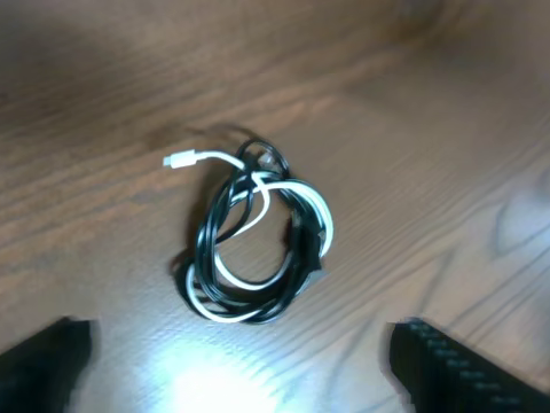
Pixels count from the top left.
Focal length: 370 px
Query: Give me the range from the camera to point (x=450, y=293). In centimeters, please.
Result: About 37.2 centimeters.
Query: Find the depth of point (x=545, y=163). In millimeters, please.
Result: About 437 millimeters.
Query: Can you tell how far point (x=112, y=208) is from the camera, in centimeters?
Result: About 26.2 centimeters.
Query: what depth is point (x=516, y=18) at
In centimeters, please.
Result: About 43.9 centimeters.
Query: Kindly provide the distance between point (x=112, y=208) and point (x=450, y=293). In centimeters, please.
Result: About 31.7 centimeters.
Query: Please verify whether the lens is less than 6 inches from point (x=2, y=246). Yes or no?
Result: No.
